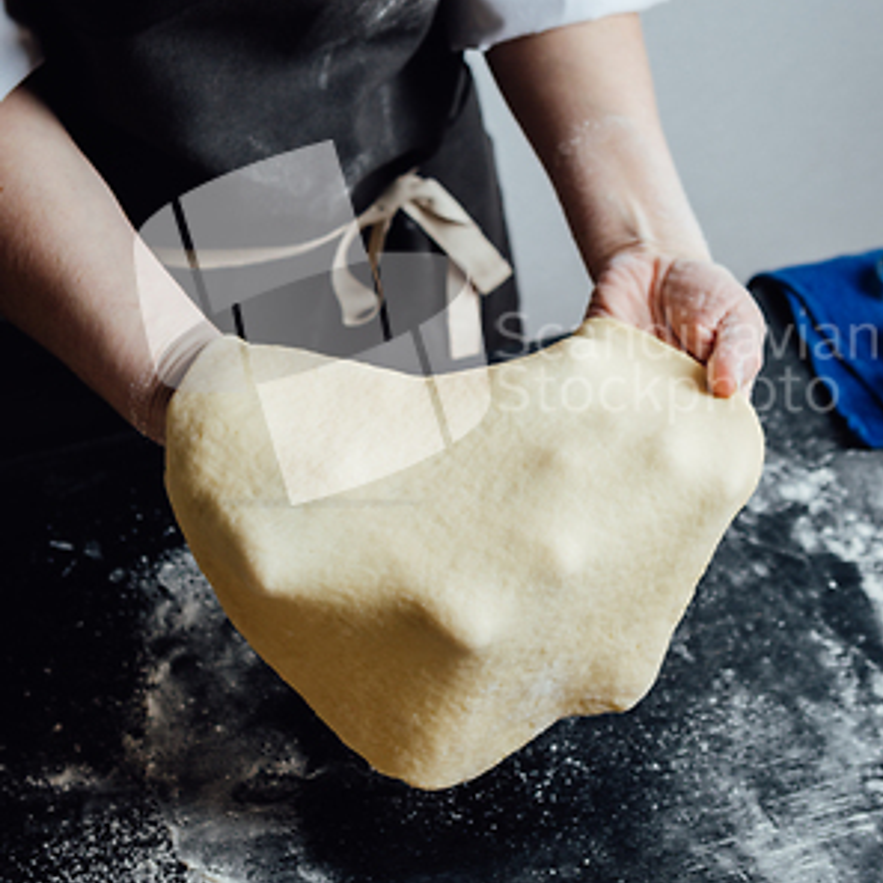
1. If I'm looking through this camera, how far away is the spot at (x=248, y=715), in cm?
Estimated at 98.1 centimeters.
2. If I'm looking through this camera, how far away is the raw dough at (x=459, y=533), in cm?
Estimated at 80.3 centimeters.
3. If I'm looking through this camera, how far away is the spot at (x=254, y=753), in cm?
Estimated at 96.1 centimeters.
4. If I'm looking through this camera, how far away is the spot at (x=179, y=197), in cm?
Estimated at 112.2 centimeters.
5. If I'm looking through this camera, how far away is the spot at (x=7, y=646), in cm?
Estimated at 102.2 centimeters.
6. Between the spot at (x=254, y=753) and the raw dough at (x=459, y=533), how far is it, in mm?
My estimate is 264 millimeters.
